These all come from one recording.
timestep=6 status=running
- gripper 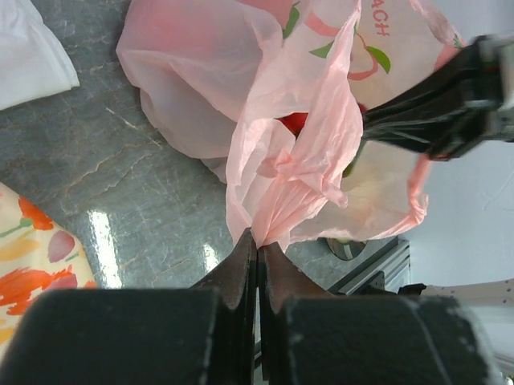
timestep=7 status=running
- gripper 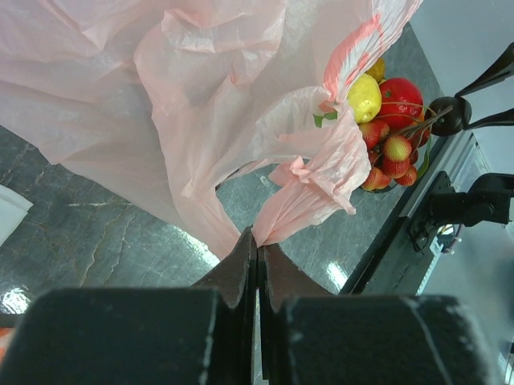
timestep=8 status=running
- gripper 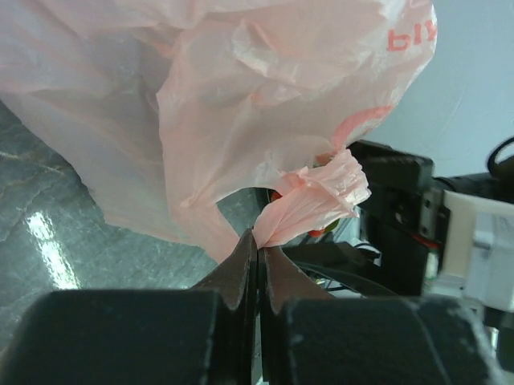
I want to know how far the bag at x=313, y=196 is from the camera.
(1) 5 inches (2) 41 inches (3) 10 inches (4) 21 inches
1
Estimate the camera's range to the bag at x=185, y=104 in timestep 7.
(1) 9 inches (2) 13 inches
1
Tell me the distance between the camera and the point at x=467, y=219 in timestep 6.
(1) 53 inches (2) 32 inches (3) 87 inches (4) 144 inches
2
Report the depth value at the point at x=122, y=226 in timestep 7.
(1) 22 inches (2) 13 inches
2
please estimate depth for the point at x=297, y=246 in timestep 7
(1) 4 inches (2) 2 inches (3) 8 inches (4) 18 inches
4
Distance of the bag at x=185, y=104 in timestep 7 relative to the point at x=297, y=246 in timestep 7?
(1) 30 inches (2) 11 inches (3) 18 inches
2
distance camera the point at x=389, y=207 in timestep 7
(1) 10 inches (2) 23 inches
2
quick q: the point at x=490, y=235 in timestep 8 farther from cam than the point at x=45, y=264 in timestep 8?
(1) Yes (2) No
2
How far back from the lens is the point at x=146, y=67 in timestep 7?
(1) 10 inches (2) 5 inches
1
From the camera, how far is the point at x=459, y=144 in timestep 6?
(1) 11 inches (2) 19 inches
1
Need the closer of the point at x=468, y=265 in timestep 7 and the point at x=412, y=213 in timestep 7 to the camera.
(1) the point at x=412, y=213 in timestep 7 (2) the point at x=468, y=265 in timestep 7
1
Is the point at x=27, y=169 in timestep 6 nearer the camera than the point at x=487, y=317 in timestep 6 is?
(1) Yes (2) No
1
